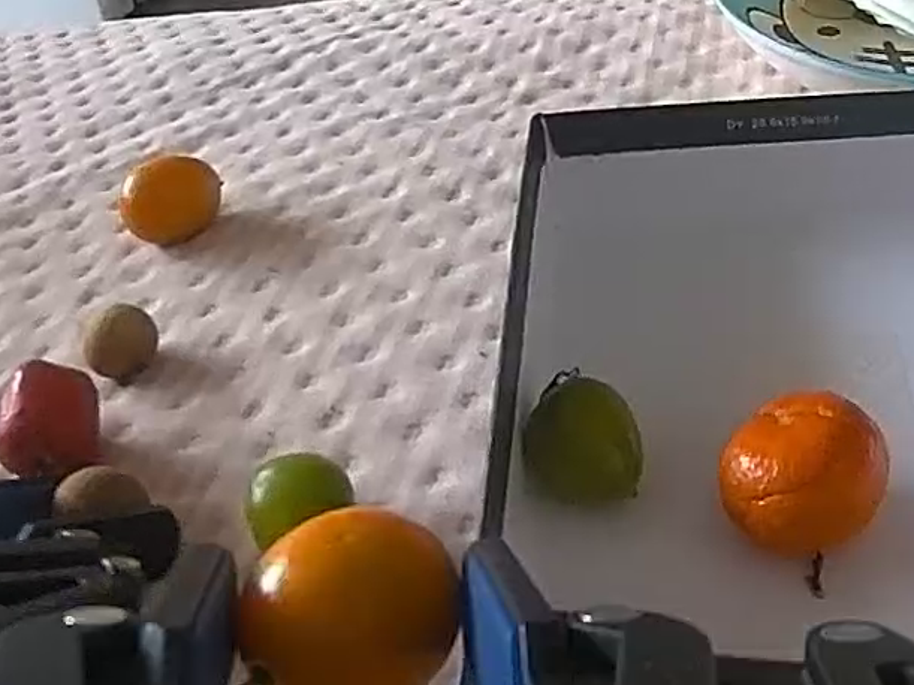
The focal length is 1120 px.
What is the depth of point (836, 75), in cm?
37.1
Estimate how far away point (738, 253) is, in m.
0.33
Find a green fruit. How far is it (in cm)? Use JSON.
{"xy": [578, 434], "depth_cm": 25.9}
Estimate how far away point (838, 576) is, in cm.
23.1
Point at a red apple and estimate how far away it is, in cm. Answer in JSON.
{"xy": [45, 413], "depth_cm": 30.6}
